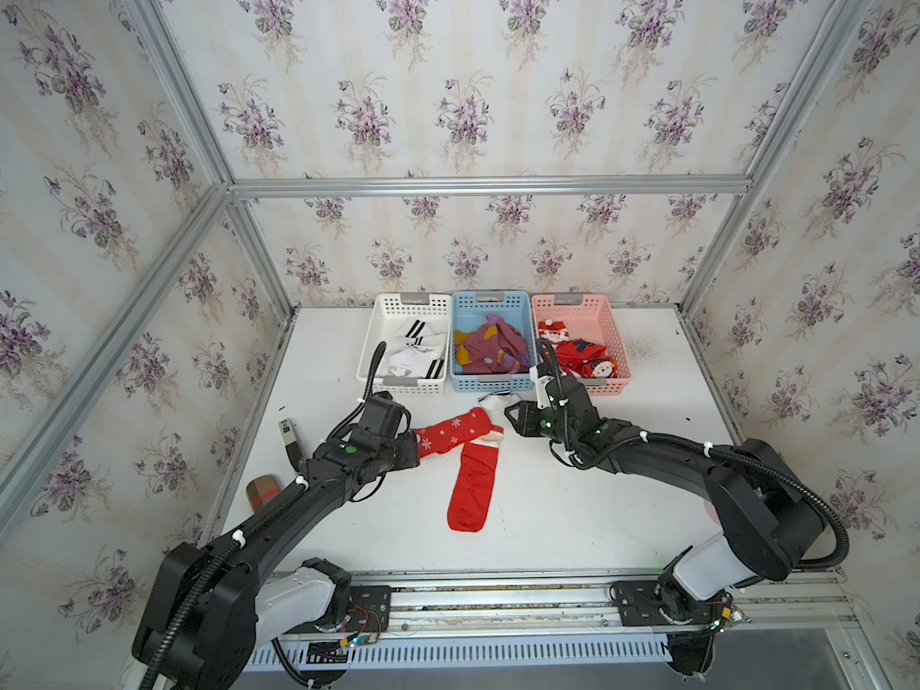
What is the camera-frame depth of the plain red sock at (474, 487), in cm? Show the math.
Real size ≈ 18.6 cm
Edge pixels: (465, 530), (482, 444)
Size in pixels = √((482 − 465)² + (530 − 444)²) = 88 px
Focal length ≈ 420 px
Depth = focal length × real size / size in pixels = 420 × 18.6 / 88 = 88.8 cm
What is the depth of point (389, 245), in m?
1.108
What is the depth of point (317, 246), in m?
1.101
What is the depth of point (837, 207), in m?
0.781
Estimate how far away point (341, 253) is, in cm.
112.0
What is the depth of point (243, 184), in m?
0.945
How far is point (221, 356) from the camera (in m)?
0.955
